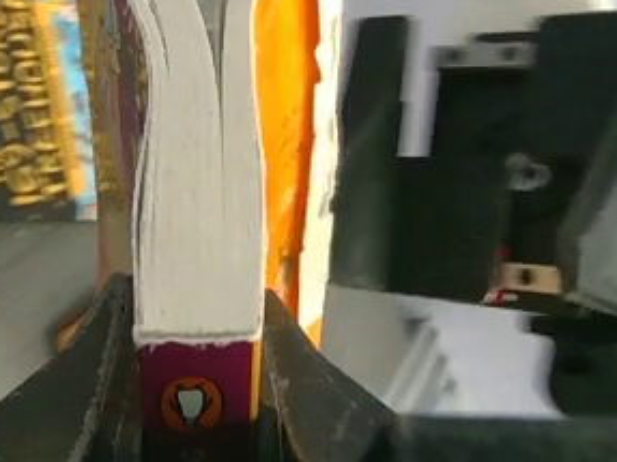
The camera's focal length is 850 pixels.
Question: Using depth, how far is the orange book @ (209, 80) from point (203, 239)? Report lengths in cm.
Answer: Close to 2.1 cm.

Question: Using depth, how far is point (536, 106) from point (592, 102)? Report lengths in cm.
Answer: Close to 1.8 cm.

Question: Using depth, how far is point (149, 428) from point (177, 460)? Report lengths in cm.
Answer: Close to 0.9 cm.

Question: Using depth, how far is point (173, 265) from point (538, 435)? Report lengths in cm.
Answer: Close to 6.6 cm.

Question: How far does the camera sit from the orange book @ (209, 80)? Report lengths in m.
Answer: The orange book @ (209, 80) sits about 0.105 m away.

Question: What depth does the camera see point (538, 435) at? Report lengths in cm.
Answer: It's roughly 3.6 cm from the lens.

